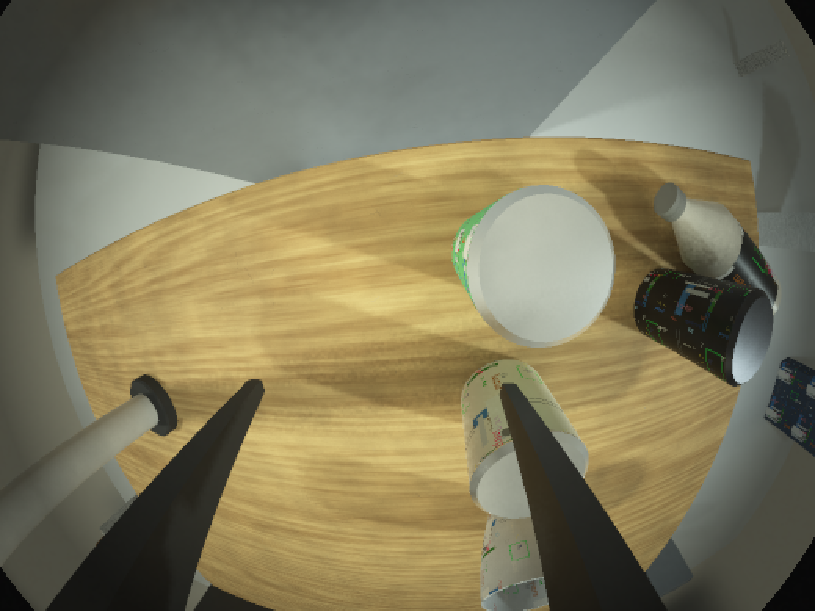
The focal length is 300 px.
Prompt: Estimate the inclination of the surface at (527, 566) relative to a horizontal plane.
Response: approx. 89°

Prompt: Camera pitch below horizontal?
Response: approx. 76°

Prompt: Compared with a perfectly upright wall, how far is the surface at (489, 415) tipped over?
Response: approx. 0°

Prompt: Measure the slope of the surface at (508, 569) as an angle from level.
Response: approx. 88°

